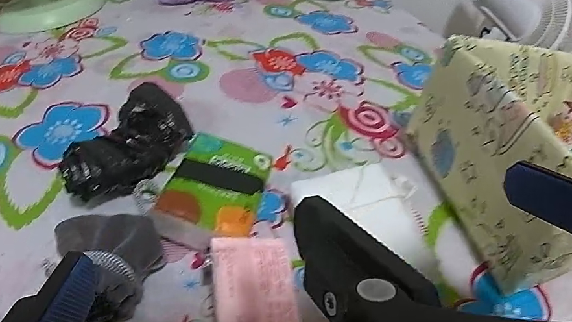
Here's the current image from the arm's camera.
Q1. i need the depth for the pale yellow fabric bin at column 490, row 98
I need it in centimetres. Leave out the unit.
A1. 20.5

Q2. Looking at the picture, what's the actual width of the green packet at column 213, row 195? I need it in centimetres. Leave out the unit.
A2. 5.3

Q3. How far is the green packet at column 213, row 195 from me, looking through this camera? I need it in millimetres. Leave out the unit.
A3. 227

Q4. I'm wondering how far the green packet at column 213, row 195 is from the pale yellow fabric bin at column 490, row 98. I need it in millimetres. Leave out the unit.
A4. 179

